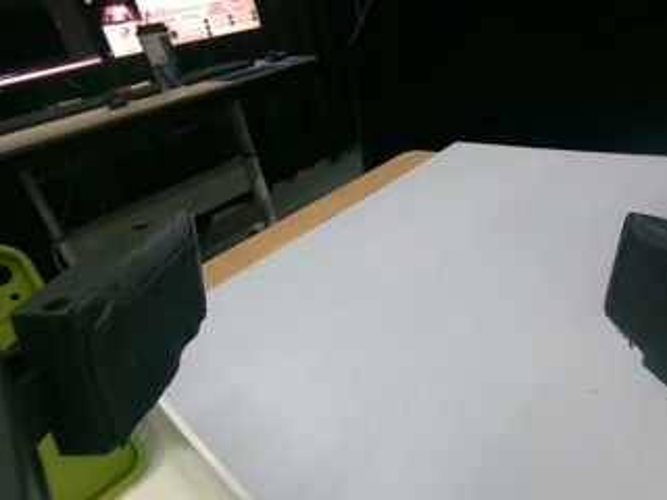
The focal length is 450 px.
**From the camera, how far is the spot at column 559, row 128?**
1040 millimeters

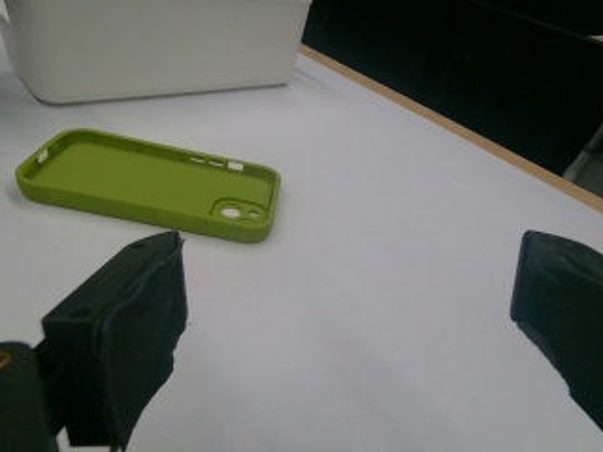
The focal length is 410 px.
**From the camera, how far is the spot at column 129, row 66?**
347 millimeters

